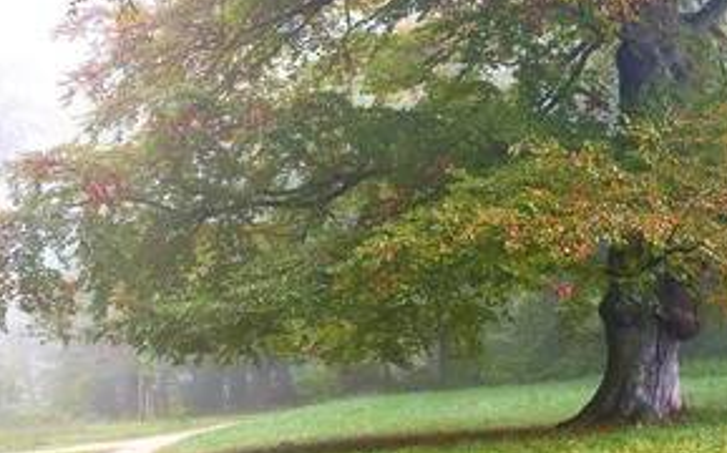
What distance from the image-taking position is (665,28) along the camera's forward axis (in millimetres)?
10860

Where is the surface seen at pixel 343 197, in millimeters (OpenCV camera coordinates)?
(-309, -418, 11936)

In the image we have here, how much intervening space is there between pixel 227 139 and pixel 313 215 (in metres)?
1.58

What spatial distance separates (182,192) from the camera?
1125 cm

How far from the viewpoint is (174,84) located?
10.9 m

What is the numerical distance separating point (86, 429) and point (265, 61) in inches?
797

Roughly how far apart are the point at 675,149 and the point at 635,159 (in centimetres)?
46

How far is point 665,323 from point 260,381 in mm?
26966

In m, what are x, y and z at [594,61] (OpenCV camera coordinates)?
(3.90, -2.87, 15.04)

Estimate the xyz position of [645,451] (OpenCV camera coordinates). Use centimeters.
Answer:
(231, 186, 785)

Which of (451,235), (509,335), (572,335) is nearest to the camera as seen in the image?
(451,235)

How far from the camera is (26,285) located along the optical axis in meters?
10.4

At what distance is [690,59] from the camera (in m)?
11.4

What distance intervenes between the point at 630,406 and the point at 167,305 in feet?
19.0

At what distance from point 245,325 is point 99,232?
8.28ft

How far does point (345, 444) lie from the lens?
500 inches

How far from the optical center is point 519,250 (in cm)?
828

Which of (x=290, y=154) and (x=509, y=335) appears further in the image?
(x=509, y=335)

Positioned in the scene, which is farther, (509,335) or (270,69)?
(509,335)

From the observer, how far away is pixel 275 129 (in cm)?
1082

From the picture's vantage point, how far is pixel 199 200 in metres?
11.4

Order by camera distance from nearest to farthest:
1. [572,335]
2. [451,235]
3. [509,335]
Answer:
1. [451,235]
2. [572,335]
3. [509,335]

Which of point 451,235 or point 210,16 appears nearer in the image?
point 451,235
